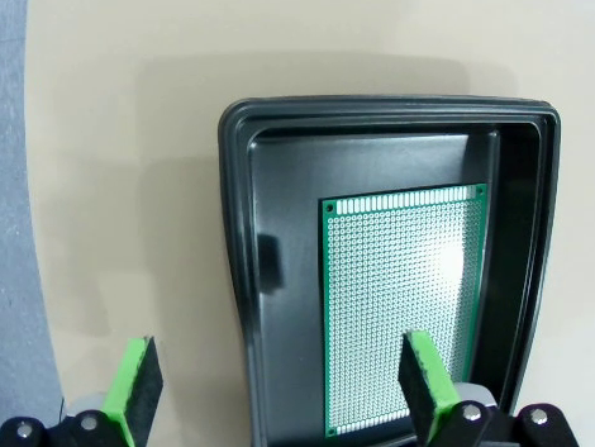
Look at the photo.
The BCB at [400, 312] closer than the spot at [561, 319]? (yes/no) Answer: Yes
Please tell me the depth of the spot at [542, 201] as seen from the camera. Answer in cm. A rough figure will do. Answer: 18
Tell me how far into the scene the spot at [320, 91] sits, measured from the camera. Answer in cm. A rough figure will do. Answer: 17
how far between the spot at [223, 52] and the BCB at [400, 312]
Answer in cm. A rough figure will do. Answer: 13
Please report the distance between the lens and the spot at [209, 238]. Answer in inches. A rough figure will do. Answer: 7
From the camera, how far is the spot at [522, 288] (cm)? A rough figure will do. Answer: 19
